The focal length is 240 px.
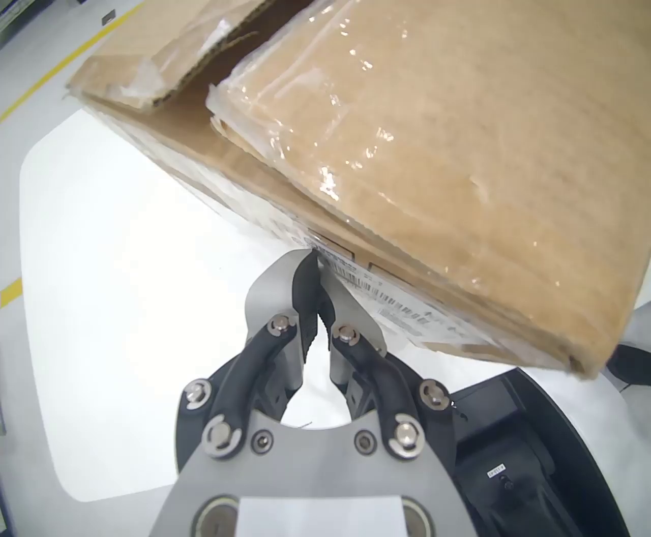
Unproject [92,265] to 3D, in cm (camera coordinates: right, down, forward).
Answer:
(-31.4, -0.7, 32.4)

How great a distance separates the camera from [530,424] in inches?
19.61

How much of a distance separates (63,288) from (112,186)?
16.4cm

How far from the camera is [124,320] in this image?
0.986ft

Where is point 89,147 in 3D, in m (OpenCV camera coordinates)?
(-0.364, -0.196, 0.361)

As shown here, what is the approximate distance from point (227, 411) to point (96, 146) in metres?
0.498

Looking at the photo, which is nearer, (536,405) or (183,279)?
(183,279)

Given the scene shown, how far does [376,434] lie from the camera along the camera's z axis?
0.060m

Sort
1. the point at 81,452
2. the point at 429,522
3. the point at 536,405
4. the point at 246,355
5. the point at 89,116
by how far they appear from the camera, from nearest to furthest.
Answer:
the point at 429,522
the point at 246,355
the point at 81,452
the point at 89,116
the point at 536,405

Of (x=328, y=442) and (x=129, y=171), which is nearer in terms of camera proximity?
(x=328, y=442)

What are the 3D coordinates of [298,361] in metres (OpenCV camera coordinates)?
(-0.007, 0.034, 0.089)

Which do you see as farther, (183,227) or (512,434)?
(512,434)

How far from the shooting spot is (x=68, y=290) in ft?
1.069

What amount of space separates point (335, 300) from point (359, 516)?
2.82 inches

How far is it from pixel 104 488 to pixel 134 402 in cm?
12.3

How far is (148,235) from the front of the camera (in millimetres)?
313

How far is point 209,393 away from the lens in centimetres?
7.2

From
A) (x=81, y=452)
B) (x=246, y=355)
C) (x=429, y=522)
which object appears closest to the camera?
(x=429, y=522)

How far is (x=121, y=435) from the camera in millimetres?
277

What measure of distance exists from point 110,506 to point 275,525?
413mm

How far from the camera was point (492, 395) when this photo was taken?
52.8 cm

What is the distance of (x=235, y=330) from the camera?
0.889 feet

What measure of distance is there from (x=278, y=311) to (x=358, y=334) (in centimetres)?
3.1
